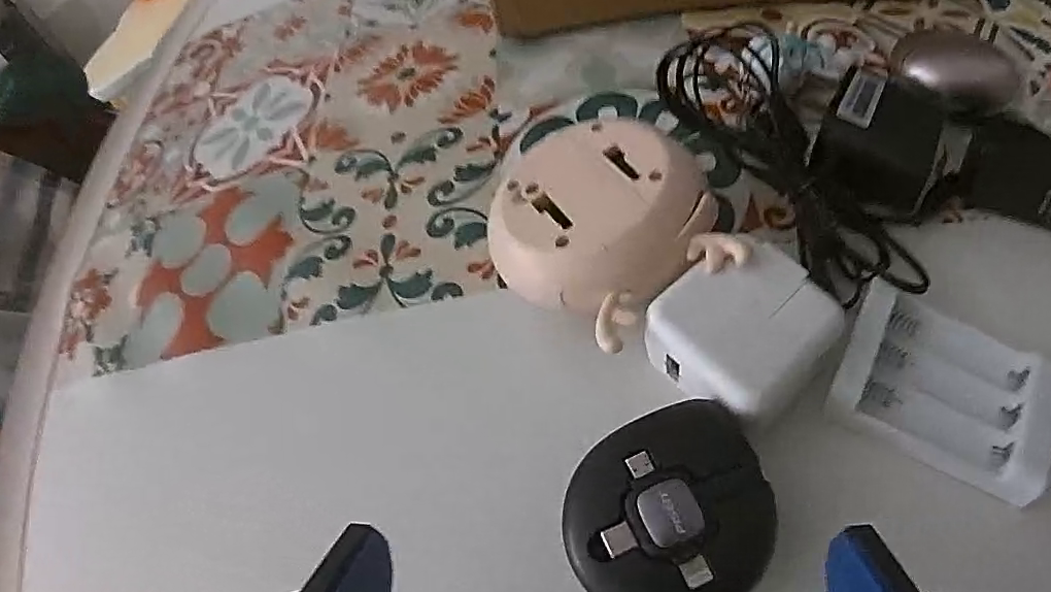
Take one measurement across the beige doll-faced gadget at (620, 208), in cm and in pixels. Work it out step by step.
Actual size ~ 6.8 cm
Edge pixels: (508, 288), (695, 157)
Apparent size = sqrt((695 - 508)**2 + (288 - 157)**2) = 228 px
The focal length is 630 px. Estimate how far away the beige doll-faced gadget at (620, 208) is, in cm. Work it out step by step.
Distance from the camera = focal length * actual size / apparent size = 630 * 6.8 / 228 = 18.8 cm
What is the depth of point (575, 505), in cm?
15.3
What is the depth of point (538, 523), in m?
0.17
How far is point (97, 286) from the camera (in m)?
0.24
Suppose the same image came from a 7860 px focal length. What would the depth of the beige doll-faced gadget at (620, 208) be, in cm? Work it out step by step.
Distance from the camera = focal length * actual size / apparent size = 7860 * 6.8 / 228 = 234.4 cm
